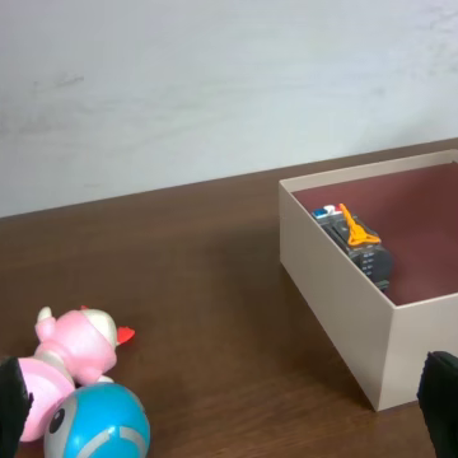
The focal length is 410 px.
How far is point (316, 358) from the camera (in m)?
0.320
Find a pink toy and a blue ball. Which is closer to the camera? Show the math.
Pink toy: at (80, 337), depth ≈ 30.4 cm
Blue ball: at (97, 426), depth ≈ 22.0 cm
Compare the depths: 22.0 < 30.4
Closer to the camera: blue ball
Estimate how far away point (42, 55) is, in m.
0.516
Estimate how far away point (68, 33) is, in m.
0.511
